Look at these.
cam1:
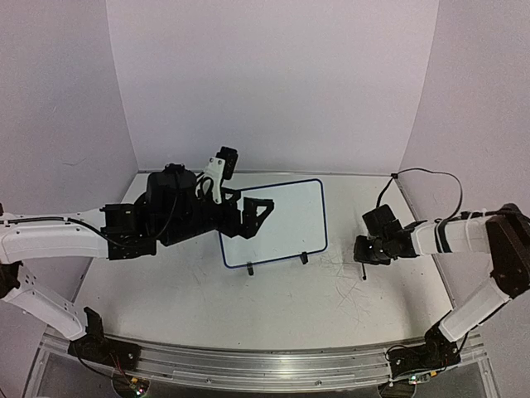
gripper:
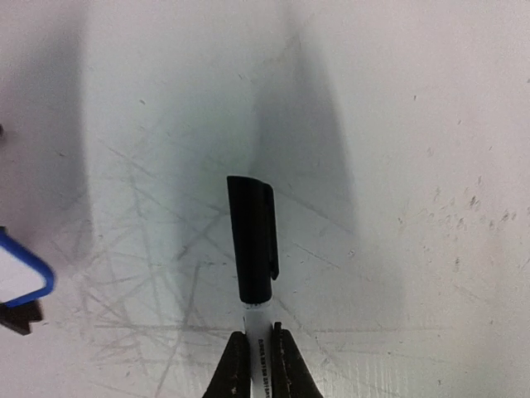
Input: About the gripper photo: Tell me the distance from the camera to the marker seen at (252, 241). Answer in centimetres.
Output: Looks like 9 centimeters.
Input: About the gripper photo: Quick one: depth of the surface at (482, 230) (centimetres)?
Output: About 12 centimeters.
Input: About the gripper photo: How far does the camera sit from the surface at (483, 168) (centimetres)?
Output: The camera is 12 centimeters from the surface at (483, 168).
